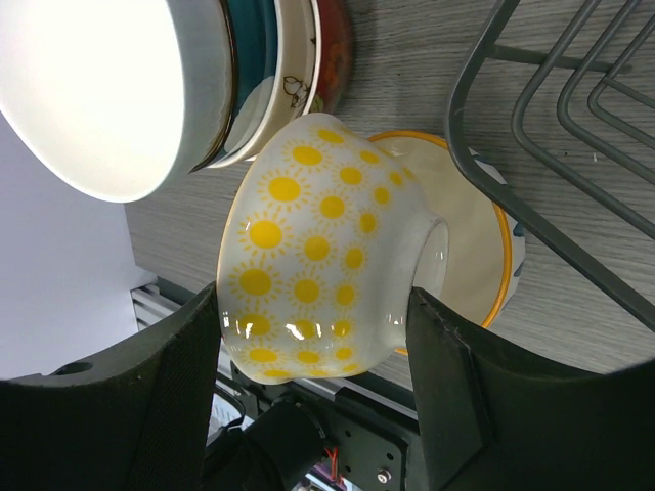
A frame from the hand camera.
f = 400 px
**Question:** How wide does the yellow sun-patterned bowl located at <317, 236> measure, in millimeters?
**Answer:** 69

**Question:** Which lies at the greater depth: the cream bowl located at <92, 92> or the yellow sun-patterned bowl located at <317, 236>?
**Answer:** cream bowl

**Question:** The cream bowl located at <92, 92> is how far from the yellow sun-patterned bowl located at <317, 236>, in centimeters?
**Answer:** 11.1

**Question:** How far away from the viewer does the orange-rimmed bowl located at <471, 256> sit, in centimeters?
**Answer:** 17.6

